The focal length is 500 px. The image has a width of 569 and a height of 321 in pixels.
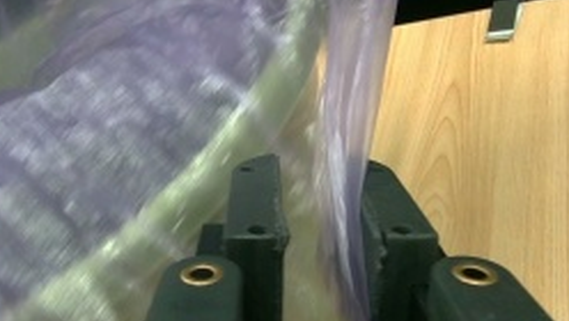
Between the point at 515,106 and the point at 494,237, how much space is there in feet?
0.36

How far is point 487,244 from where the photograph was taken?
0.30 metres

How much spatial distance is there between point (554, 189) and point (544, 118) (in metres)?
0.06

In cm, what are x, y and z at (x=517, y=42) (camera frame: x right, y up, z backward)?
(18.2, 9.2, -40.2)

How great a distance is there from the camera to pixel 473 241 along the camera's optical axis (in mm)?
301

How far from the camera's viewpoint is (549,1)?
422 millimetres

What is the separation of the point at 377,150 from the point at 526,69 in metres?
0.12

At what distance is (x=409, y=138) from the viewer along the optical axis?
38.3 cm

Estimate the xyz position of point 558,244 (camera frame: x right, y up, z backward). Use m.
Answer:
(0.152, -0.047, -0.277)

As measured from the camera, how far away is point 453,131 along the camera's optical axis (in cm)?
36.7

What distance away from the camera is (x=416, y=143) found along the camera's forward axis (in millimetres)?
376

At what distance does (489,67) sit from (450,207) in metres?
0.14

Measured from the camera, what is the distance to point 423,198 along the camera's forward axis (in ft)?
1.11

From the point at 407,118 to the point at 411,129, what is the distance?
14 mm

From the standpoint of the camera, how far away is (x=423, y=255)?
0.07m

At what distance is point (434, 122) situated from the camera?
38.1cm

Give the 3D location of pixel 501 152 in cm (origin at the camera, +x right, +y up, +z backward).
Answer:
(14.4, 0.5, -33.6)

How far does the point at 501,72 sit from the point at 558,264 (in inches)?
6.74
